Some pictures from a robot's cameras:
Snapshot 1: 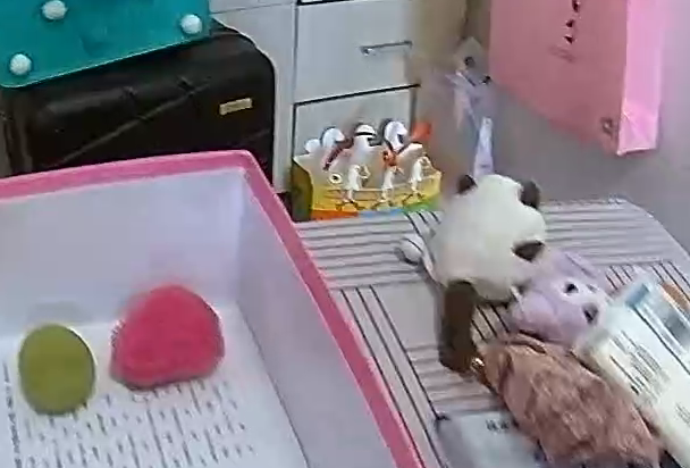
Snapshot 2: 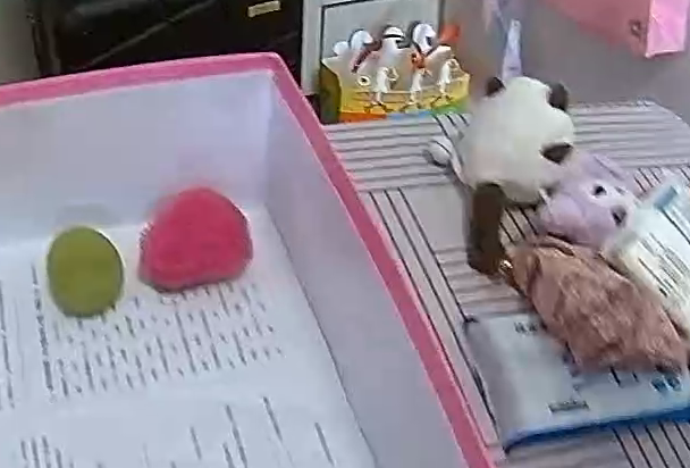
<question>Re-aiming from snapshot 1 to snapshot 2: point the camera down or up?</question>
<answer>down</answer>
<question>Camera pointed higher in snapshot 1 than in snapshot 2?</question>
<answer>yes</answer>
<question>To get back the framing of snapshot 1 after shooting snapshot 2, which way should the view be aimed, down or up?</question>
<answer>up</answer>
